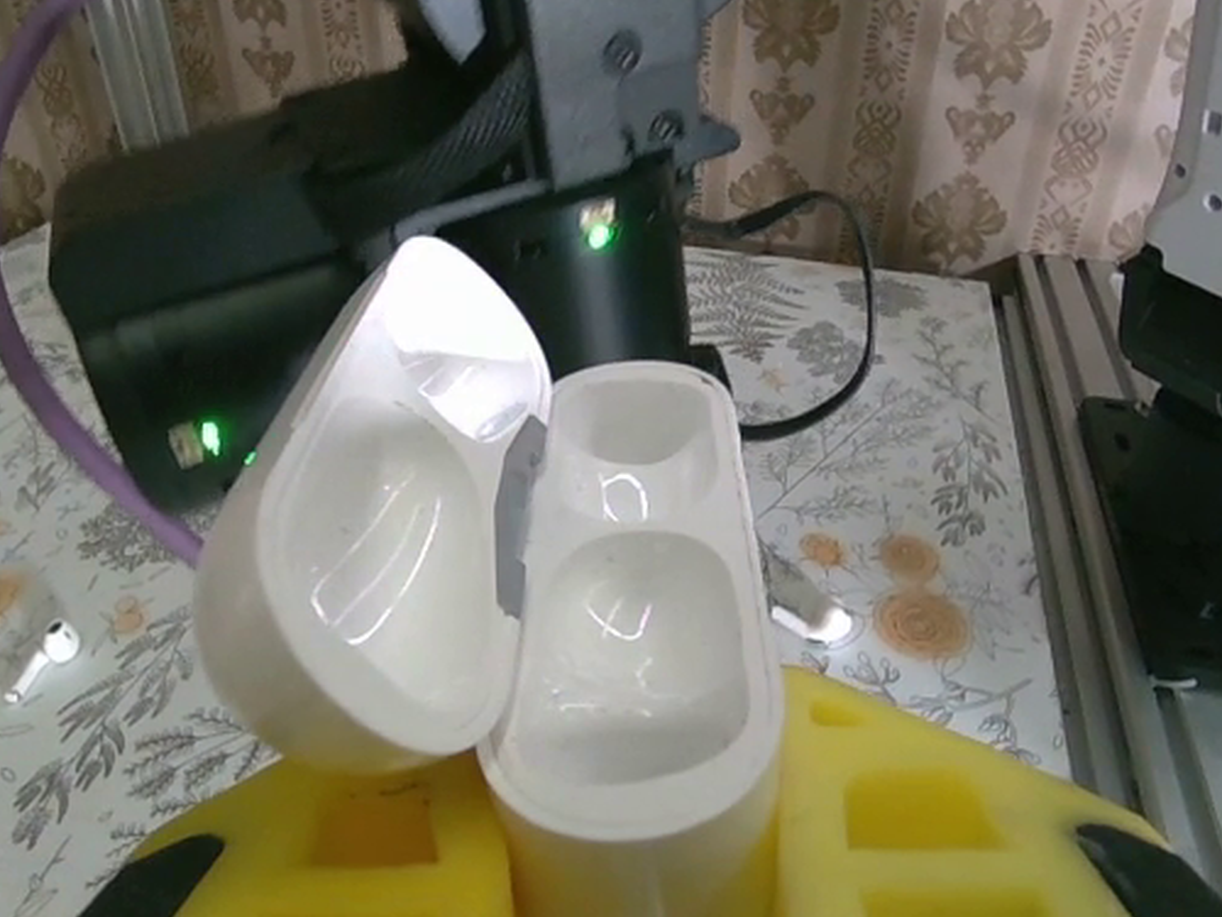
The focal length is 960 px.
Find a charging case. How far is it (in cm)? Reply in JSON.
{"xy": [490, 558], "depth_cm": 7.2}
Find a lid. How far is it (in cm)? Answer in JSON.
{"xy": [360, 588], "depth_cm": 6.2}
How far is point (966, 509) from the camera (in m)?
0.460
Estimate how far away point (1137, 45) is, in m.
0.626
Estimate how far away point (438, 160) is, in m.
0.166
